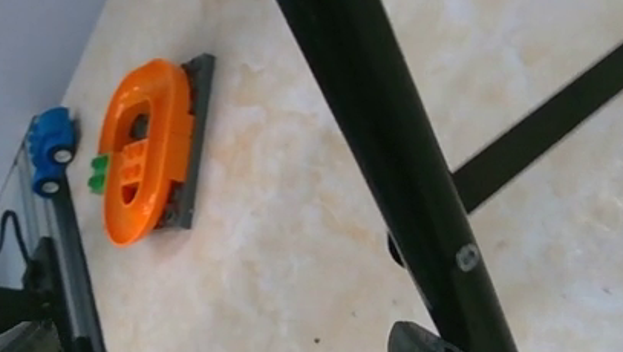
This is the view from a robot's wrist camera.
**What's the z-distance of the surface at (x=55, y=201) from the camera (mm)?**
683 millimetres.

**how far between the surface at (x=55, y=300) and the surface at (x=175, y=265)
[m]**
0.214 metres.

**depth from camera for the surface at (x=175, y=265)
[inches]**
18.0 inches.

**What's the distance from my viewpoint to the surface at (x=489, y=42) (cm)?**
29.9 centimetres.

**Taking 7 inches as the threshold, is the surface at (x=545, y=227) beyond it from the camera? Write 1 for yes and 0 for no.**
1

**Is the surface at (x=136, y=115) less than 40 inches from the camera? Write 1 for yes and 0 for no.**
1

